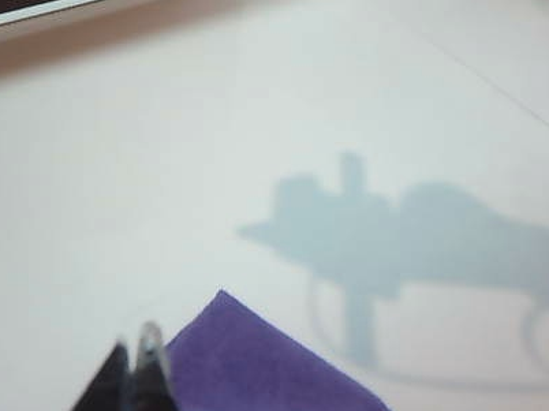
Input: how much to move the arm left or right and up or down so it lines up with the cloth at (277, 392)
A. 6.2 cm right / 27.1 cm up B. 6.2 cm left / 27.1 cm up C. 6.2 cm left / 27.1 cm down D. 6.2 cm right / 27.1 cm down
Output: D.
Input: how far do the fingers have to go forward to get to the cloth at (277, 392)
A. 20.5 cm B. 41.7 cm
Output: A.
